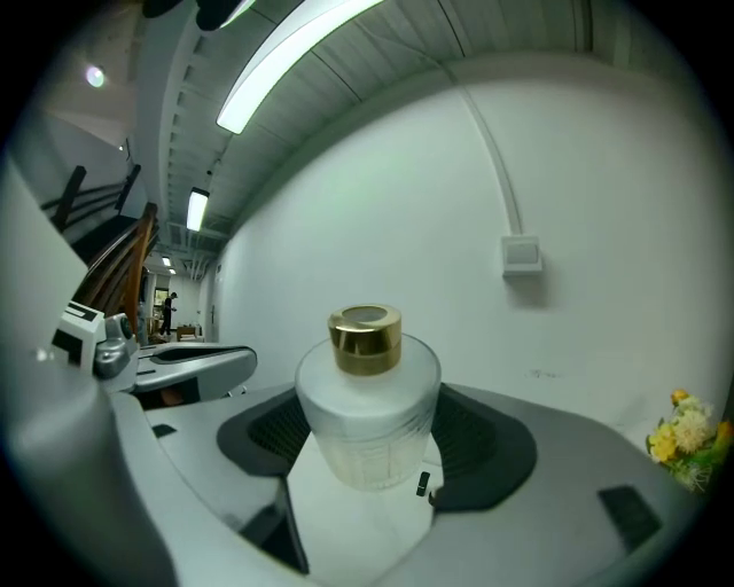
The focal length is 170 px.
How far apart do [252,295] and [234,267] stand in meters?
0.909

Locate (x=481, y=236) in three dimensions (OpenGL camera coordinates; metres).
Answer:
(0.285, 0.150, -0.385)

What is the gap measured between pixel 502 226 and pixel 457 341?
313mm

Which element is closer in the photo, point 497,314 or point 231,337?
point 497,314

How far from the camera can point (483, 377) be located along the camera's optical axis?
346 millimetres

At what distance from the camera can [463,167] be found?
416 millimetres

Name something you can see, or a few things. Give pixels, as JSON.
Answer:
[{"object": "container", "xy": [369, 401]}]

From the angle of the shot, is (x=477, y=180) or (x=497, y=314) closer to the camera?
(x=497, y=314)

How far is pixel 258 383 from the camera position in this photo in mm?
1067

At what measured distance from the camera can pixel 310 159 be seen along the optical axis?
0.986 meters

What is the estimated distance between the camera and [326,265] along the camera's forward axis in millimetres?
715

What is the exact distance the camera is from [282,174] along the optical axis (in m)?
1.260

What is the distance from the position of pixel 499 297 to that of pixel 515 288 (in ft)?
0.144

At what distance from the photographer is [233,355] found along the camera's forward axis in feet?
0.371

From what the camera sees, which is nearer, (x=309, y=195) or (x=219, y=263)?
(x=309, y=195)

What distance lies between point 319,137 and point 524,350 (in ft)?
5.367

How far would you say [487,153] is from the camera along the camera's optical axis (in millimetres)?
372

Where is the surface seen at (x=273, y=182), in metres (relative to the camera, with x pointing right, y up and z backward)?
(-0.929, 1.092, -1.372)
